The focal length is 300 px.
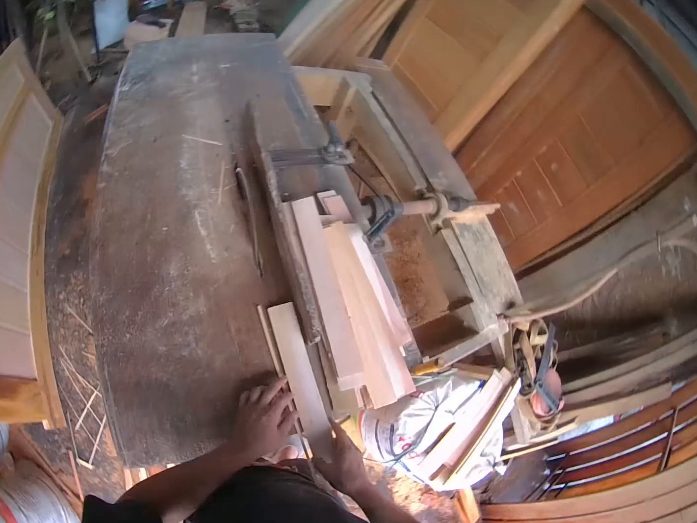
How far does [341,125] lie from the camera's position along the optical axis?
144.1 centimetres

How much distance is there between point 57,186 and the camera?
4.035 ft

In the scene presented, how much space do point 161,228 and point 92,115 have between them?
2204 millimetres

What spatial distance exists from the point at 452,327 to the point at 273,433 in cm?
69.3

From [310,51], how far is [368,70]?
0.69m

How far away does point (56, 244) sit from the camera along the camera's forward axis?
113.7 centimetres

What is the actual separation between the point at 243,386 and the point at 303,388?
11.6 cm

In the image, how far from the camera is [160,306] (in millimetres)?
504

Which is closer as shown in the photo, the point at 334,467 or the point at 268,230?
the point at 334,467

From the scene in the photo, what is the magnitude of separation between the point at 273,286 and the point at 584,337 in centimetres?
200.4

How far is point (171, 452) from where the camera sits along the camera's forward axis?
395 mm

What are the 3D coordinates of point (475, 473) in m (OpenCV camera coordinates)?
(0.452, 0.703, 0.768)

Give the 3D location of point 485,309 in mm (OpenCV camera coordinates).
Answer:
(451, 153, 908)

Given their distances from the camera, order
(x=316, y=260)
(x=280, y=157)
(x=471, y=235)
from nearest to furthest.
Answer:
(x=316, y=260) < (x=280, y=157) < (x=471, y=235)

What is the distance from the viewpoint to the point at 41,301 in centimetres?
92.7

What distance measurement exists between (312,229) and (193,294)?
28.5 centimetres

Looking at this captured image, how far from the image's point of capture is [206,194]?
64.7 centimetres

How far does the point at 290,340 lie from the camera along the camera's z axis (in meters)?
0.58

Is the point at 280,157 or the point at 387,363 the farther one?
the point at 280,157

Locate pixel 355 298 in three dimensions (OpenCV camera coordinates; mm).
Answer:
(15, 74, 603)

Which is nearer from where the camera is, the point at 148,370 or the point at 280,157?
the point at 148,370

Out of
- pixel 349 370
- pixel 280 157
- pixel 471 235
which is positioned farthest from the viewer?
pixel 471 235

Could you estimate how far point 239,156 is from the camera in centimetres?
73.2
